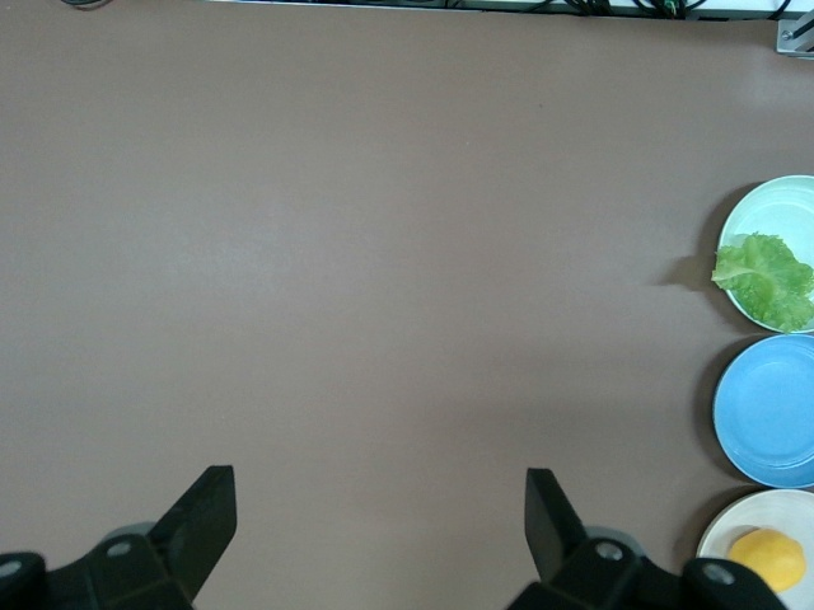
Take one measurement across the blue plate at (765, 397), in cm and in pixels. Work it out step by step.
Real span ~ 18.3 cm
Opposite edges: (763, 339), (763, 483)
Span in the image = 483 - 339 = 144 px
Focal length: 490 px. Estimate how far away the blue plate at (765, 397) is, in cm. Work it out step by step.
Depth = focal length * real span / span in the image = 490 * 18.3 / 144 = 62.3 cm
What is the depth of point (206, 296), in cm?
63.2
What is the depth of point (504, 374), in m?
0.64
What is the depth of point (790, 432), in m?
0.63
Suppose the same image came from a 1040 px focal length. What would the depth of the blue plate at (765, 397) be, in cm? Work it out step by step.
Depth = focal length * real span / span in the image = 1040 * 18.3 / 144 = 132.2 cm
